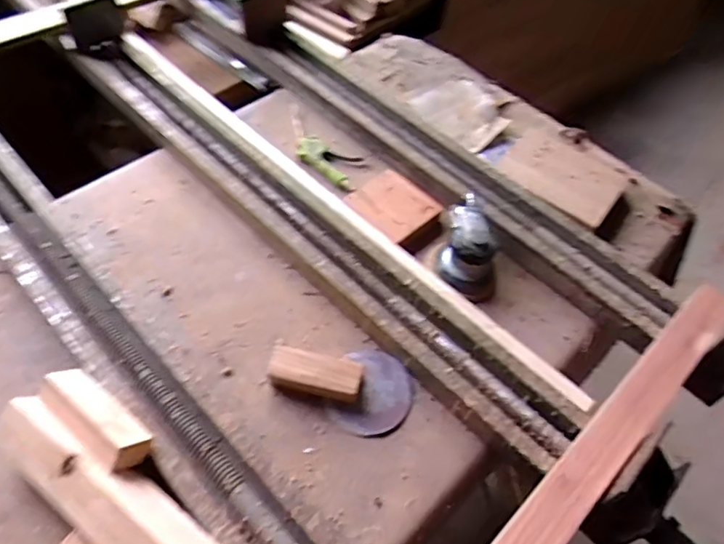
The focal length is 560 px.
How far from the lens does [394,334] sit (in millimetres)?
766

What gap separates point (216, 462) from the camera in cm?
66.7

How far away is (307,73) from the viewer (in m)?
1.171

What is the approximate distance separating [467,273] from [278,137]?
52.7 centimetres

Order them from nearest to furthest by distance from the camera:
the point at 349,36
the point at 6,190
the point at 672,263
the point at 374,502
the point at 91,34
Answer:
the point at 374,502, the point at 6,190, the point at 672,263, the point at 91,34, the point at 349,36

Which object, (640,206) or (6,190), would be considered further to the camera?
(640,206)

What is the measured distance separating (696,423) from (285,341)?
144.7cm

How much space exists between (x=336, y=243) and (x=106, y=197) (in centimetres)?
44.6

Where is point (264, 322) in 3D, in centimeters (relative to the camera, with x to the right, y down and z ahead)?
(-14.6, 7.5, 82.9)

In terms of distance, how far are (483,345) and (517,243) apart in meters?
0.222

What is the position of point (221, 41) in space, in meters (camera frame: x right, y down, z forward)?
(-0.338, -0.553, 1.336)

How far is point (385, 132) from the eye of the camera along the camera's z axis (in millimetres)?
1069

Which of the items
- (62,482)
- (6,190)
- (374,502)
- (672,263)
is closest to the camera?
(62,482)

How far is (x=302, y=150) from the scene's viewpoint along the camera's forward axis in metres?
1.056

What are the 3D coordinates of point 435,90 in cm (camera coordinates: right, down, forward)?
(15.9, -39.4, 120.6)

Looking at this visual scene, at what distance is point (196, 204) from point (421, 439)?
1.841 ft

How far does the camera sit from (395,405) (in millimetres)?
749

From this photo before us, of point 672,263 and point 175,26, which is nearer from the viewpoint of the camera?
point 672,263

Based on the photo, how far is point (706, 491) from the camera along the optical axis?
1.640 m

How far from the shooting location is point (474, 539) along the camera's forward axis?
3.998 feet

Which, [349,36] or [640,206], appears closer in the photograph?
[640,206]

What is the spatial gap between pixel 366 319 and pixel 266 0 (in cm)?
89.4

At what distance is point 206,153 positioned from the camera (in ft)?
3.226
